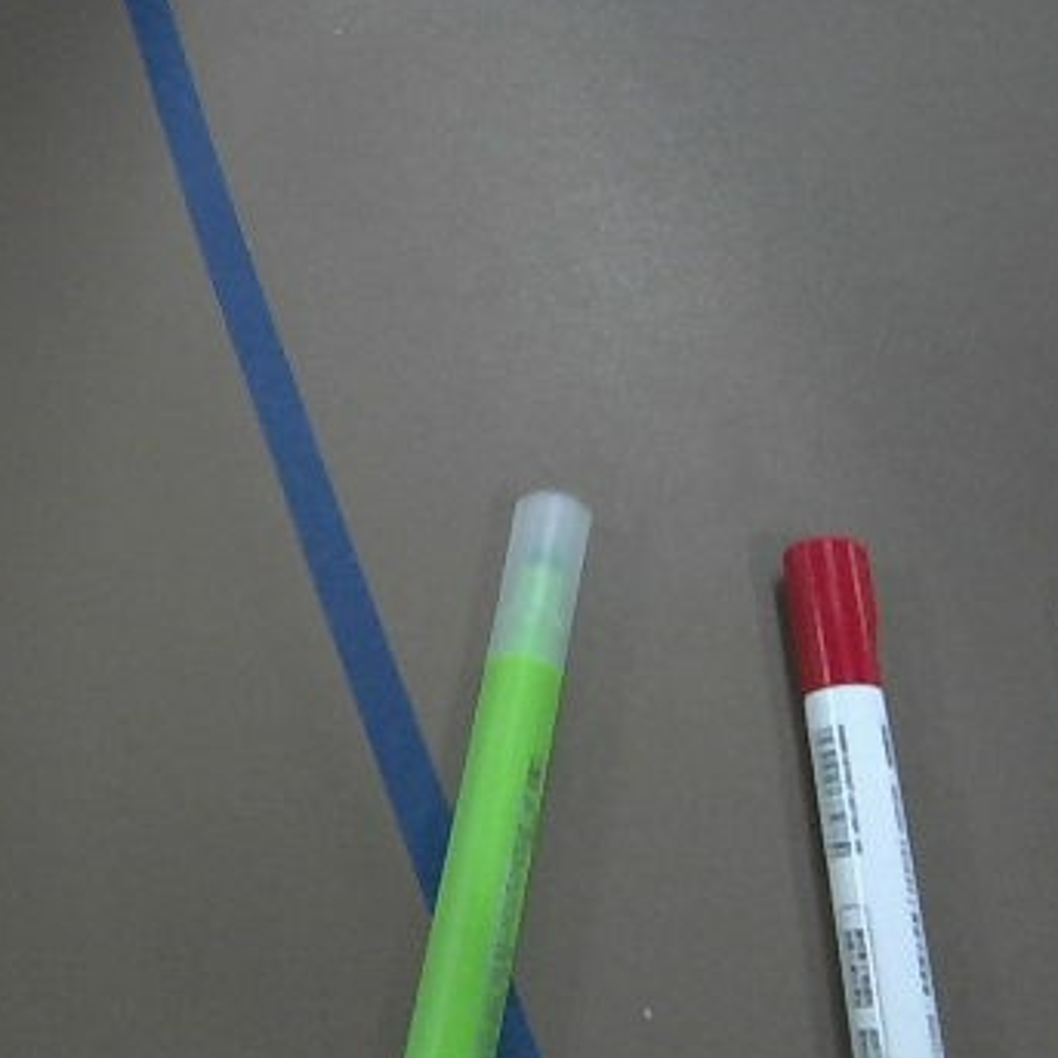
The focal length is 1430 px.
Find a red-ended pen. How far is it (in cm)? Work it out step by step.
Pixel: (831, 593)
Edge pixels: (827, 874), (910, 862)
Size in pixels = sqrt((910 - 827)^2 + (874 - 862)^2) = 84 px
Real size ≈ 1.5 cm
Depth = focal length * real size / size in pixels = 1430 * 1.5 / 84 = 25.5 cm
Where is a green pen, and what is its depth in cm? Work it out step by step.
Pixel: (476, 929)
Edge pixels: (452, 838), (531, 853)
Size in pixels = sqrt((531 - 452)^2 + (853 - 838)^2) = 80 px
Real size ≈ 1.5 cm
Depth = focal length * real size / size in pixels = 1430 * 1.5 / 80 = 26.8 cm
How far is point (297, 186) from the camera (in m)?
0.334
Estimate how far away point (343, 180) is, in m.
0.335
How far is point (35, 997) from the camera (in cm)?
26.2
